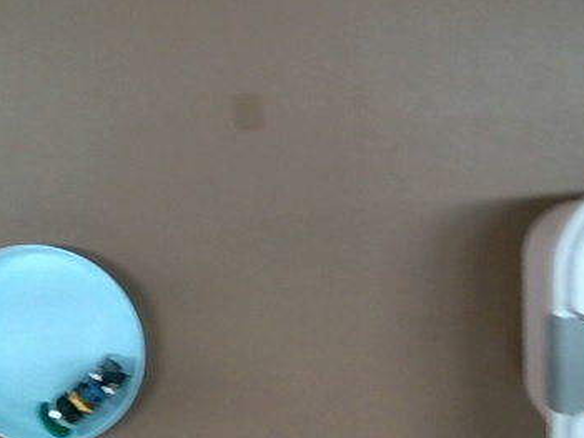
### The surface at (243, 97) — depth in inches? Tell me briefly.
About 22.0 inches.

### The surface at (518, 257) — depth in inches? Tell me briefly.
About 22.3 inches.

### The surface at (65, 74) — depth in inches? Tell me briefly.
About 21.9 inches.

### The surface at (511, 308) — depth in inches? Tell me briefly.
About 22.4 inches.

### The surface at (431, 50) — depth in inches? Tell me briefly.
About 21.9 inches.

### The surface at (523, 22) — depth in inches? Tell me briefly.
About 21.8 inches.

